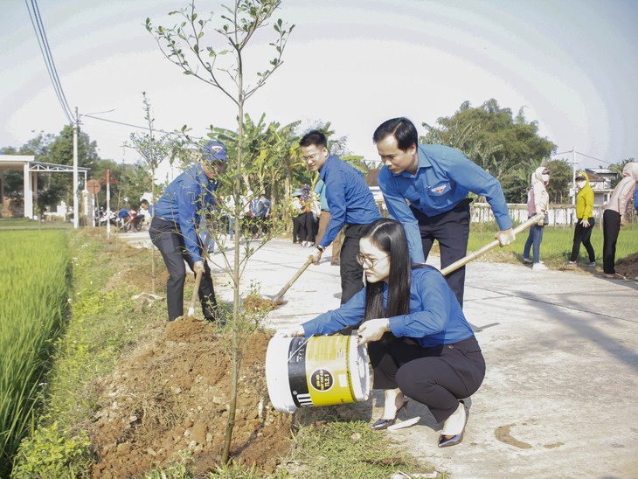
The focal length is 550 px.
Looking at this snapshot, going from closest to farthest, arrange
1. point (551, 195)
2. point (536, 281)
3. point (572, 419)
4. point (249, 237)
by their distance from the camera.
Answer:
point (249, 237)
point (572, 419)
point (536, 281)
point (551, 195)

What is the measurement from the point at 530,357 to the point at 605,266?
16.5 feet

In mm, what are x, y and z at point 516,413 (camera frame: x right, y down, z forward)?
(1111, 983, 3113)

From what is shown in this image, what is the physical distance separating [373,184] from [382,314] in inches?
2107

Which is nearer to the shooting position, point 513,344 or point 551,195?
point 513,344

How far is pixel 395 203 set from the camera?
12.2ft

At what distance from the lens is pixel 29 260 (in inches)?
325

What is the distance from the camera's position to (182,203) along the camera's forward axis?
441cm

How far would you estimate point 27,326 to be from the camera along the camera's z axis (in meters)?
3.89

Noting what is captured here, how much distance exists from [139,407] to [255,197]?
4.34 ft

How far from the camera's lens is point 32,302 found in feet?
15.8

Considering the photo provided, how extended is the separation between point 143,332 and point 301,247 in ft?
34.4

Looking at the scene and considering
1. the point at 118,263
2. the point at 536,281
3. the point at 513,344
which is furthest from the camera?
the point at 118,263

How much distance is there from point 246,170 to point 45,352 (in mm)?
3171

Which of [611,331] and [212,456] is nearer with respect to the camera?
[212,456]

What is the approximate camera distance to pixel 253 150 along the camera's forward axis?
7.79ft

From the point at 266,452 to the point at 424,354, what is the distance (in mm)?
955

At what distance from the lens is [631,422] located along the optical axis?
294 centimetres

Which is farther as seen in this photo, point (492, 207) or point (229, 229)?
point (492, 207)

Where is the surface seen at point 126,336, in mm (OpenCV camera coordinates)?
(-1657, 838, 4746)

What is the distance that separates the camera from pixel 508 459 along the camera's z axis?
2.59 metres

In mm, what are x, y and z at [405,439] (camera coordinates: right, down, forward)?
(449, 1030, 2848)

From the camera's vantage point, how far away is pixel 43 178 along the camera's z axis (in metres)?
48.3
